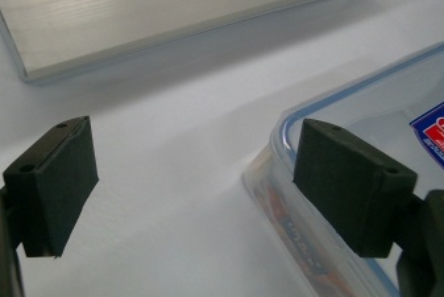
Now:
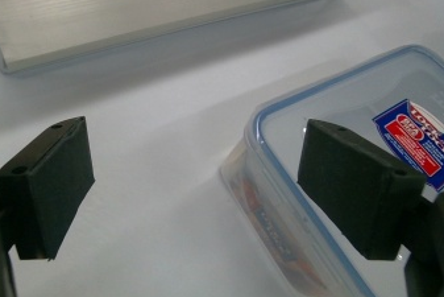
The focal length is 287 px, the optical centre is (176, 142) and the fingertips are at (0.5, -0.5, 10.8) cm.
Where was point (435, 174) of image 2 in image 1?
out of view
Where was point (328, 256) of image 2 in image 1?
[365, 273]
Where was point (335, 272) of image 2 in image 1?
[373, 290]
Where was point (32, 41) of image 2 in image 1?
[51, 49]
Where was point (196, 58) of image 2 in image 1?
[217, 61]
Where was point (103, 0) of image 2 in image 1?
[121, 5]
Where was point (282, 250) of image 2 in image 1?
[311, 262]
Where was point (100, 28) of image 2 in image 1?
[118, 33]
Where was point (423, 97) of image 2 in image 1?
out of view
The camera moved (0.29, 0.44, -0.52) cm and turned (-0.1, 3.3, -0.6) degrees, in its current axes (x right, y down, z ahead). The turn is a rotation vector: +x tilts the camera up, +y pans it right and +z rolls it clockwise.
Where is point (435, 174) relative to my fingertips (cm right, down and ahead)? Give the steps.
Match in image 1: out of view, so can't triangulate
Estimated depth ≈ 16.1 cm
Right of the camera ≈ 14.7 cm
Down from the camera ≈ 1.8 cm
From the fingertips = (right, down, depth) - fingertips = (14.7, 1.8, 16.1) - (0.5, -0.5, 10.8) = (14.2, 2.3, 5.3) cm
Between the fingers? no
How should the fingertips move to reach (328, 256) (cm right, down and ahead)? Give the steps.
Match in image 1: (365, 273)
Lens distortion: small
With the camera's turn undone = (365, 273) rotated by (0.1, -3.3, 0.6) degrees = (341, 270)
Shift in y = 270 - 256 = 14 px
Pixels from centre = 270 - 142 = 128 px
Depth = (focal length × move down - pixels from centre × move ahead) / shift = (287 × 0.44 - 128 × (-0.52)) / 14 = (126.28 - (-66.56)) / 14 = 192.84 / 14 = 13.8 cm
Right of the camera = (x - centre x) × depth / focal length = (328 - 176) × 13.8 / 287 = 7.3 cm
Down from the camera = (y - centre y) × depth / focal length = (256 - 142) × 13.8 / 287 = 5.5 cm
From the fingertips = (right, down, depth) - fingertips = (7.3, 5.5, 13.8) - (0.5, -0.5, 10.8) = (6.8, 6.0, 3.0) cm
Between the fingers? no
